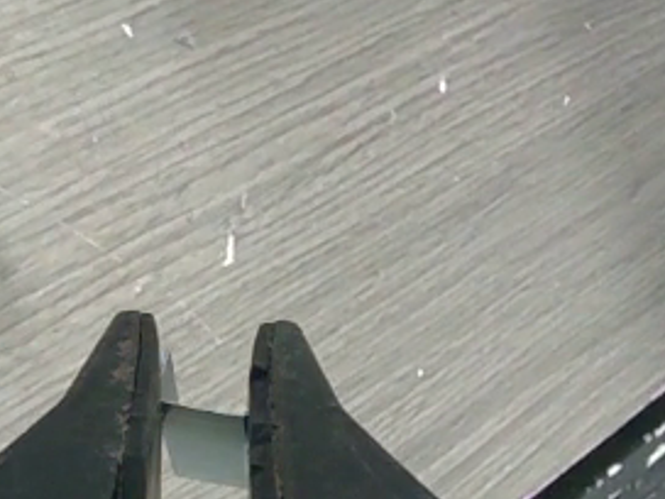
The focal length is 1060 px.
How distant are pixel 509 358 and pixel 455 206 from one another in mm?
51

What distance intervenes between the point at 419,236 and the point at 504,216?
3.3cm

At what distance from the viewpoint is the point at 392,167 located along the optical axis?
0.281m

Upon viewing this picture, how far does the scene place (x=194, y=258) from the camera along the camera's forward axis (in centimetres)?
24.7

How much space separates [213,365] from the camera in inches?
10.00

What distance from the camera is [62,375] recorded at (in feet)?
0.753

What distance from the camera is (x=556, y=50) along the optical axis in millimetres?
315

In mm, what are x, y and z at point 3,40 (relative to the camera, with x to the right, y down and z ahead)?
(-69, -44, 213)

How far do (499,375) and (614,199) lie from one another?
0.226 feet

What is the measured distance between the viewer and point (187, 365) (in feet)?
0.818

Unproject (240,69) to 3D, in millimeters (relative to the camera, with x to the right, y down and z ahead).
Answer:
(-22, -43, 250)

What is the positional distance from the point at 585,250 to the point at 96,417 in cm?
25.2

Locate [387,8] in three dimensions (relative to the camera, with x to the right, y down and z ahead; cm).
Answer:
(1.4, -6.2, 27.5)

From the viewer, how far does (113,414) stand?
0.102 meters

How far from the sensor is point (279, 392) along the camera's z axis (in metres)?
0.110

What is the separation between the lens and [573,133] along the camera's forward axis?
324mm

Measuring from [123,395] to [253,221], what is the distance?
151 millimetres

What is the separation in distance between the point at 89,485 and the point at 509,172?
9.39 inches
